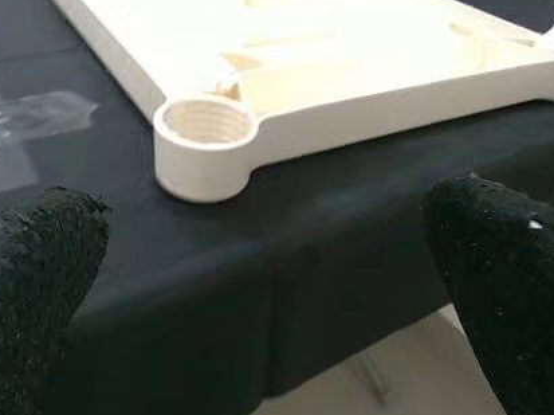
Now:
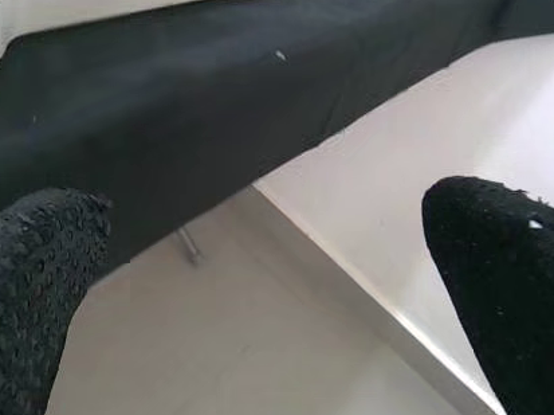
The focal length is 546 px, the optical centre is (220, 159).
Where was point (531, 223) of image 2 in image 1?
on the gripper
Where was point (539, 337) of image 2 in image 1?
on the gripper
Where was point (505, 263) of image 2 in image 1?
on the gripper
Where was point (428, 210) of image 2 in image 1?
on the gripper
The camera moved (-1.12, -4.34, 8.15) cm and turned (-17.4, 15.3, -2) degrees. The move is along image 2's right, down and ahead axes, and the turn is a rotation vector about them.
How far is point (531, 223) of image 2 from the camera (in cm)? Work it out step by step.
Match in image 1: it moves with the camera, so can't triangulate
Estimated depth: about 7.8 cm
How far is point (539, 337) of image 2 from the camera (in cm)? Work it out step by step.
Match in image 1: it moves with the camera, so can't triangulate
Estimated depth: about 7.0 cm
